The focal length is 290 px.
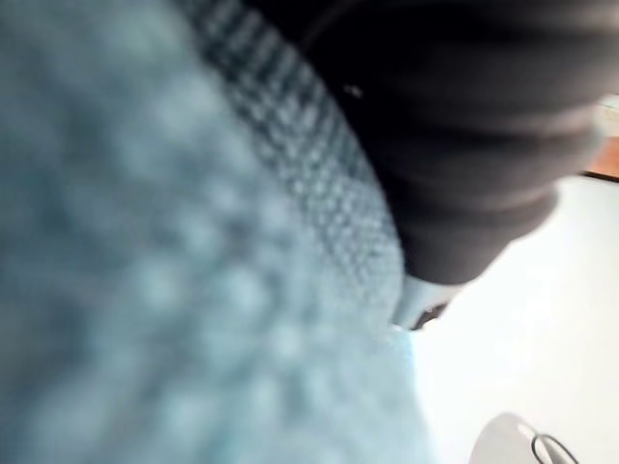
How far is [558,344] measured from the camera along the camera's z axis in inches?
26.92

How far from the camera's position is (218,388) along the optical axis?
0.203ft

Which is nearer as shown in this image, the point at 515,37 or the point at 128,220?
the point at 128,220

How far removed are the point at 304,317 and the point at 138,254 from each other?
0.143 feet

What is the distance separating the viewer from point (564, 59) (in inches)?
3.54

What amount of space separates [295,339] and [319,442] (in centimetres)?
2.3

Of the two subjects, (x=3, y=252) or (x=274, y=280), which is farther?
(x=274, y=280)

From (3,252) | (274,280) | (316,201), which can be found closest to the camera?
(3,252)

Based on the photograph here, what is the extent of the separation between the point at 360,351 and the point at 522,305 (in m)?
0.82

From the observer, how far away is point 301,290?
84 mm

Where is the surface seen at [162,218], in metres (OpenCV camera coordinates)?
(-0.034, -0.005, 0.064)

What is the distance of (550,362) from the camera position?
2.195 ft

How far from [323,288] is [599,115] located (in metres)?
0.14

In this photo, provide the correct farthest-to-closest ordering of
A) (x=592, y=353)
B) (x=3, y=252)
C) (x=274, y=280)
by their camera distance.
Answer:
(x=592, y=353) → (x=274, y=280) → (x=3, y=252)

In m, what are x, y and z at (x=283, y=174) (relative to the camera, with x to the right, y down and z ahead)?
(-0.011, -0.023, 0.100)

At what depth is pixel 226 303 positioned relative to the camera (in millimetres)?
69

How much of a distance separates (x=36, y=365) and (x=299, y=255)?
60 mm

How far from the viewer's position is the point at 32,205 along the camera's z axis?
2.04 inches

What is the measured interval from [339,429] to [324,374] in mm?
13

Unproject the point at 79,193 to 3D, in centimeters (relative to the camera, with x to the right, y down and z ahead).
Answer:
(-4.5, -0.9, 5.6)

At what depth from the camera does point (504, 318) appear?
699mm

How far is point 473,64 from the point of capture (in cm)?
9.4

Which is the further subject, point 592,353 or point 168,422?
point 592,353
